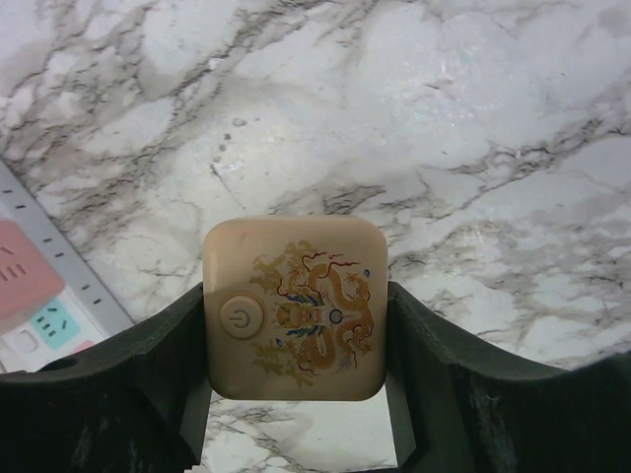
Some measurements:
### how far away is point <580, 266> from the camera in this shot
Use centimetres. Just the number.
23.3

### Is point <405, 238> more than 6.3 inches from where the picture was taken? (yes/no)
yes

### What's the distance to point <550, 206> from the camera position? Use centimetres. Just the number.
22.7

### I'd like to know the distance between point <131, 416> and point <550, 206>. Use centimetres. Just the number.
23.7

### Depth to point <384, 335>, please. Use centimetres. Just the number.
11.6

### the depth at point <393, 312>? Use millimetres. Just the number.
117

